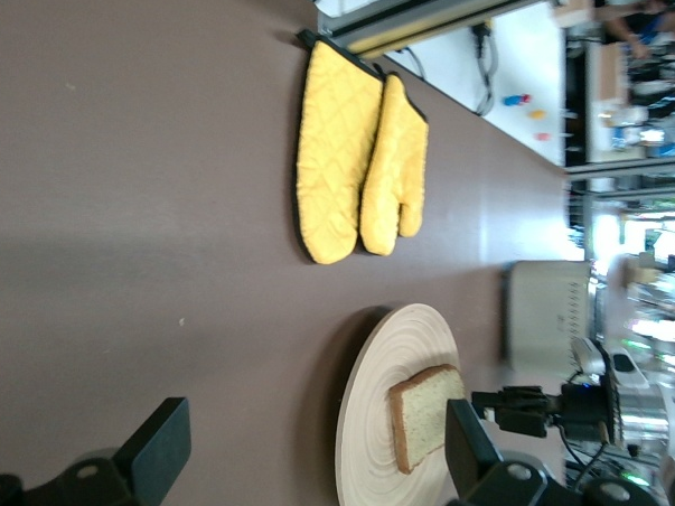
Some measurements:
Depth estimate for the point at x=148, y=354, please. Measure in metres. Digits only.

0.32

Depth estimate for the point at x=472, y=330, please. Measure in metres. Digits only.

0.82

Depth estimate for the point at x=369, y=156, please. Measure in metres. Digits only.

0.52

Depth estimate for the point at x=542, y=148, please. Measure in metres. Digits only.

1.23

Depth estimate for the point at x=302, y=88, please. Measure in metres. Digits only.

0.46

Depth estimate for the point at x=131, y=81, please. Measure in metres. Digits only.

0.32

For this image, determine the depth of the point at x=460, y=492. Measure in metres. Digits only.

0.13

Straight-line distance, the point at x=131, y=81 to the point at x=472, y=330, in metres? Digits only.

0.70

